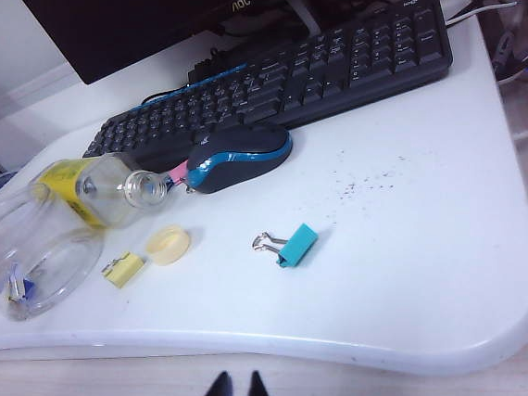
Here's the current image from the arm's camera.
Query: Sweeping a ruler's edge bottom-to-top across the picture, which object does it meet first, the blue mouse or the teal clip?
Result: the teal clip
Query: If the image were cropped to keep only x >= width / 2, would the part of the black keyboard at 368,60 be cut out?
Result: no
